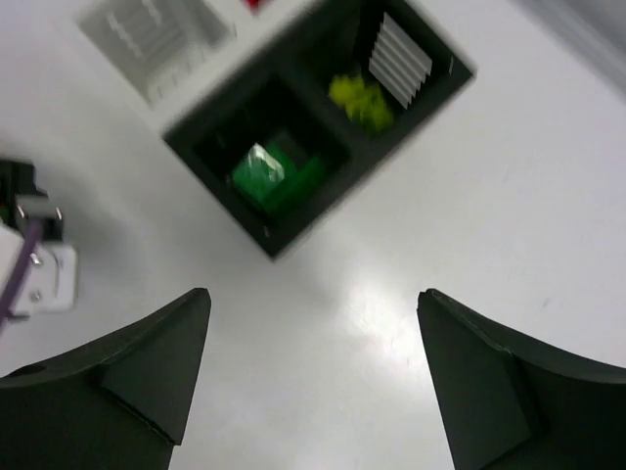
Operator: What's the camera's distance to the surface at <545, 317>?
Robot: Around 38.8 cm.
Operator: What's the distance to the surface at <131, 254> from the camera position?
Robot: Maybe 36.9 cm.
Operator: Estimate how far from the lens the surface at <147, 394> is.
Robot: Roughly 9.3 cm from the viewpoint.
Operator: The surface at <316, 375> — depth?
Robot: It's 37.5 cm away.
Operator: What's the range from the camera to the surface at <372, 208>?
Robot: The camera is 38.3 cm from the surface at <372, 208>.
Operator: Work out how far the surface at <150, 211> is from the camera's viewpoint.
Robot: Maybe 37.2 cm.
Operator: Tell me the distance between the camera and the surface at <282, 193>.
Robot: It's about 31.5 cm away.
